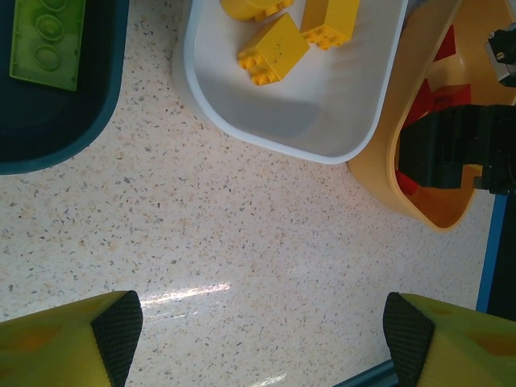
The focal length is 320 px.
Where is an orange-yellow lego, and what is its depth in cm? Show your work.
Location: (328, 19)
Opposite edges: (301, 24), (354, 24)
Span in pixels = 354 − 301 = 53 px
Real span ≈ 4.4 cm
Depth = focal length × real span / span in pixels = 320 × 4.4 / 53 = 26.6 cm
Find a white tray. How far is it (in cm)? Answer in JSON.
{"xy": [318, 116], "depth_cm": 29.6}
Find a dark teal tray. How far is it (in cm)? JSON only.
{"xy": [49, 124], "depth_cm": 18.8}
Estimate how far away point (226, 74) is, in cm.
24.4
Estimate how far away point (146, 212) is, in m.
0.232
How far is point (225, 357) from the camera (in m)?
0.290
